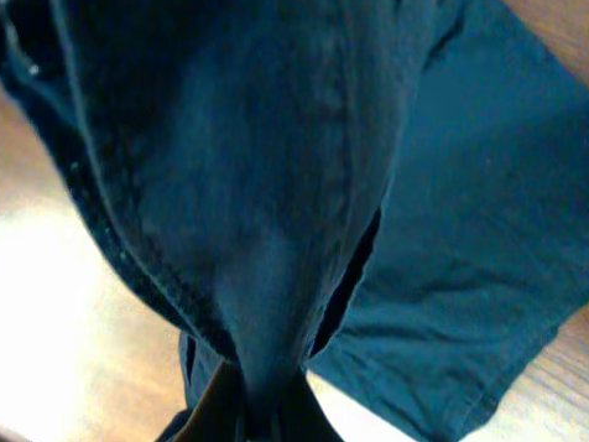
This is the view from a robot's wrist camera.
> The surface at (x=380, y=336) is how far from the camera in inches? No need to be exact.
13
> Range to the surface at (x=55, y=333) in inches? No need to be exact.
14
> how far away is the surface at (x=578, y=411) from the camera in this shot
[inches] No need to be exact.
13
